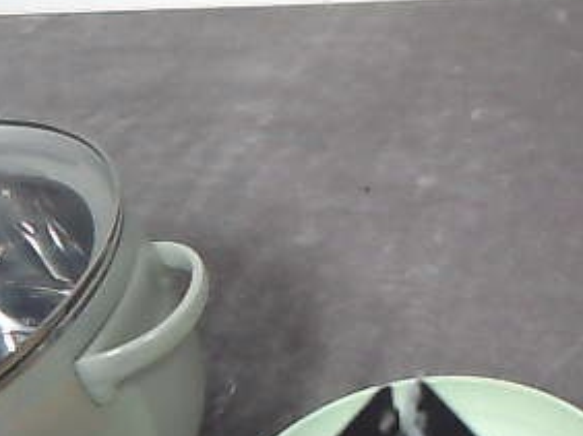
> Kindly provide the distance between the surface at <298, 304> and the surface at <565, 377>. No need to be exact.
16 cm.
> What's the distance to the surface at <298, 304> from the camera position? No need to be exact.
55 cm.
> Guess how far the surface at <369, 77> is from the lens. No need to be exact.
74 cm.
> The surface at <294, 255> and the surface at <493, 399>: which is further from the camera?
The surface at <294, 255>.
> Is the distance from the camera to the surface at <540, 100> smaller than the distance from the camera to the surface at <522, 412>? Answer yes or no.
No.
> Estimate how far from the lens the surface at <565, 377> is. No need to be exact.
45 cm.
